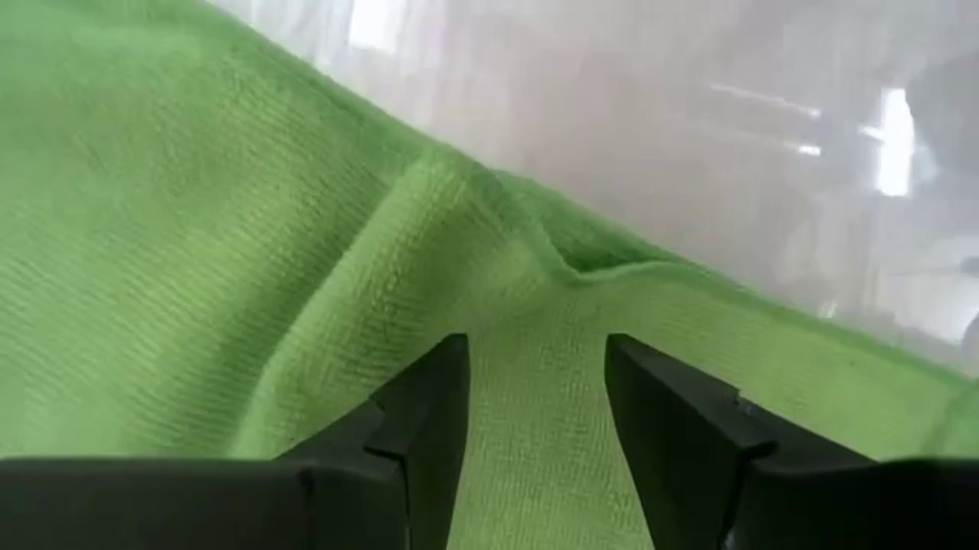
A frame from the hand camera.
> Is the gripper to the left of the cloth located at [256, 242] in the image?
no
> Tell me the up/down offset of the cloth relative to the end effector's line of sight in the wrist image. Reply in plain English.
Jog 2.2 cm up.
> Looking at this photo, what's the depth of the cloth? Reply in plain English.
Around 12.6 cm.
